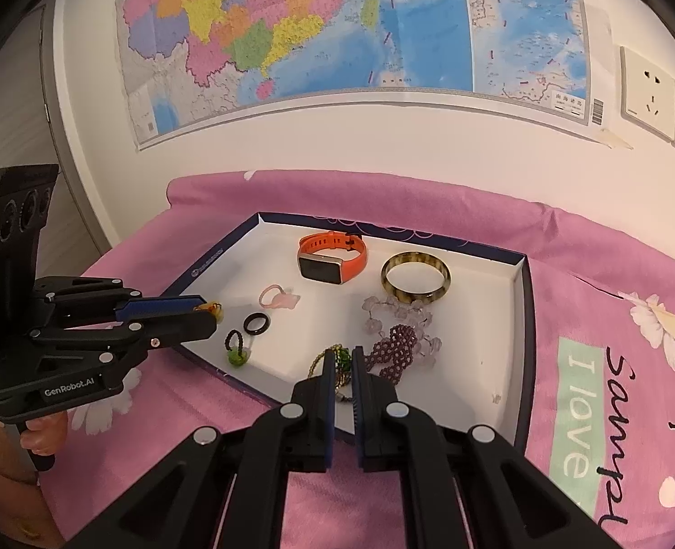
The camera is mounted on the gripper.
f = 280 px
farther one between the point at (378,53) and the point at (271,418)	The point at (378,53)
farther one between the point at (210,266) and the point at (419,420)	The point at (210,266)
farther one between the point at (169,108) and the point at (268,373)	The point at (169,108)
Distance (the point at (419,420), the point at (169,108))	66cm
range to the point at (193,201)	50cm
point-to-point distance the point at (271,418)–the point at (378,53)	35cm
